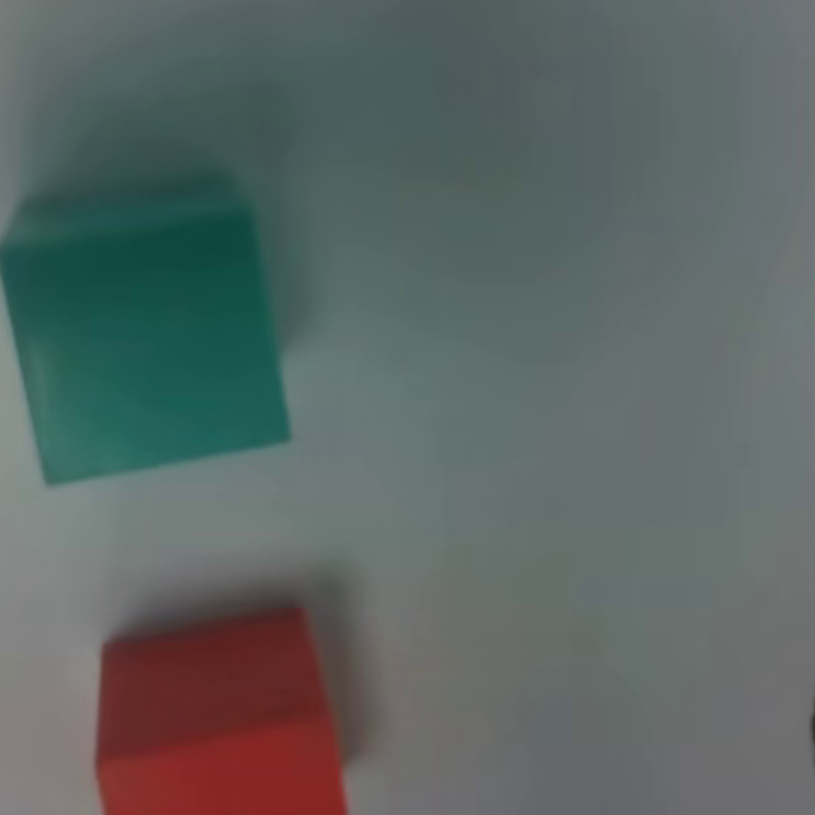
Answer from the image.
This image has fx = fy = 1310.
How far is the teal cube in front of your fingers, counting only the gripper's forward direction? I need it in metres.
It's 0.088 m.
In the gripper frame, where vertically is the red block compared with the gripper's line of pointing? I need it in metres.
0.082 m down relative to the gripper axis.
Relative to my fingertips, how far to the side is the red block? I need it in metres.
0.014 m left to line up with the red block.
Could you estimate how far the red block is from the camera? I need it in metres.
About 0.228 m.
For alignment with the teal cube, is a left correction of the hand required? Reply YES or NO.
YES
